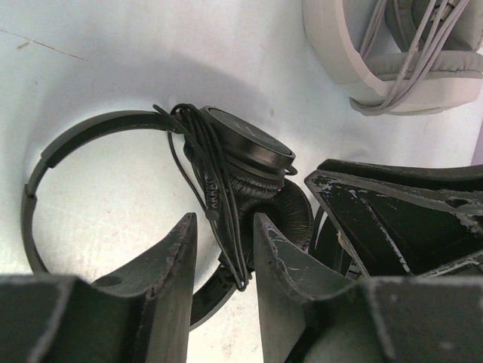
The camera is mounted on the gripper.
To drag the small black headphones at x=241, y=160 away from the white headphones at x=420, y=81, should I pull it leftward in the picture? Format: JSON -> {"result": "yes"}
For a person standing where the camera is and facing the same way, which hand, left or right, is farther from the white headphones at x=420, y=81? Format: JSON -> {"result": "left"}
